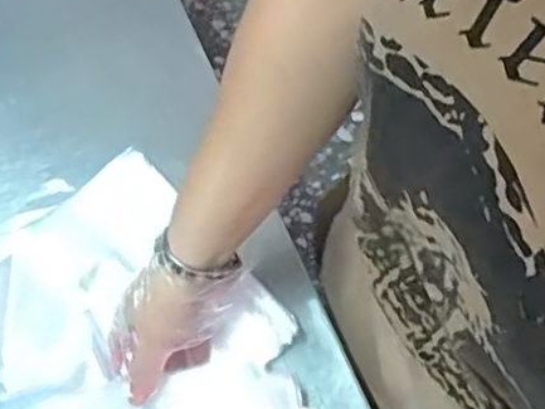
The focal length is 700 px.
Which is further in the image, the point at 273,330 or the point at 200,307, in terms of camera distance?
the point at 273,330

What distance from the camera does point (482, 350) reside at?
0.970 feet

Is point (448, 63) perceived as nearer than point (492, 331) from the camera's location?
Yes

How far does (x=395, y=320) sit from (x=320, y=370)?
16.4 centimetres

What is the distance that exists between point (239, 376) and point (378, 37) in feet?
1.128

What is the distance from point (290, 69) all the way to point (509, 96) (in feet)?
0.613

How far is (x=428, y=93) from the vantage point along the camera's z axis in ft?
0.861

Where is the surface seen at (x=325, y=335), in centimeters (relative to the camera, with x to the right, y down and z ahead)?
(4.3, 11.0, 59.6)

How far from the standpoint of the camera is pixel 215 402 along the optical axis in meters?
0.546

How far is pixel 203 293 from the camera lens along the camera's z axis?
18.06 inches

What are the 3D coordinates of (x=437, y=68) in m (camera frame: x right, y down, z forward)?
(0.058, -0.048, 0.257)

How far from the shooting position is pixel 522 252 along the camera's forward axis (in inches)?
9.61

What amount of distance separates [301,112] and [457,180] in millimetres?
172

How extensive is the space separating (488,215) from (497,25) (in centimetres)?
6.5

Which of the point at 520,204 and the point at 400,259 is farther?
the point at 400,259

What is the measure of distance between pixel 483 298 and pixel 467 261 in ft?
0.050

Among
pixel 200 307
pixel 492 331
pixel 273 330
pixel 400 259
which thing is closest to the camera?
pixel 492 331

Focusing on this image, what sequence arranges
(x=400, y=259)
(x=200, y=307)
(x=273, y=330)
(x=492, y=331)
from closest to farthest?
(x=492, y=331) → (x=400, y=259) → (x=200, y=307) → (x=273, y=330)

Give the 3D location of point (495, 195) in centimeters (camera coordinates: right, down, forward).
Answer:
(7.5, -0.3, 24.9)

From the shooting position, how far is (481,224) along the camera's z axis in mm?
258

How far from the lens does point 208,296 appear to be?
463 mm

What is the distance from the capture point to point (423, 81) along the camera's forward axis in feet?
0.862

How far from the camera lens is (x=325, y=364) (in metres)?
0.585
